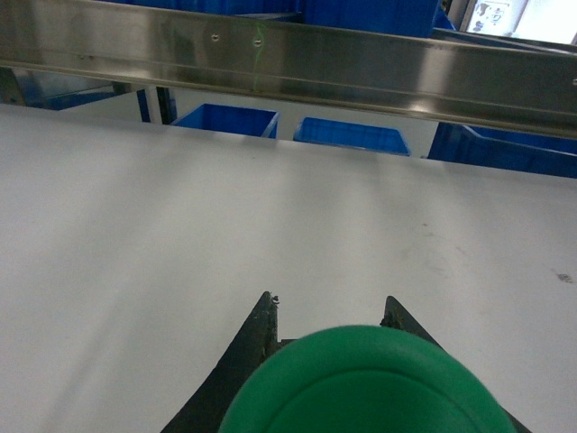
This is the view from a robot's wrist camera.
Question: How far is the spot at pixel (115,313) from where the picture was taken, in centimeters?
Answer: 31.1 cm.

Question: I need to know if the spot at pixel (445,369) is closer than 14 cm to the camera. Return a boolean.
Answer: True

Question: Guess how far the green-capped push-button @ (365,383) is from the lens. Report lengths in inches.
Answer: 2.4 in.

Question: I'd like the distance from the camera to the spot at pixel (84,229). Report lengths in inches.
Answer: 15.4 in.

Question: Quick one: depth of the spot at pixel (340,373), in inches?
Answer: 2.4 in.

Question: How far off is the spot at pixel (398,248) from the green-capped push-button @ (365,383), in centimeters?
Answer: 36.6 cm.

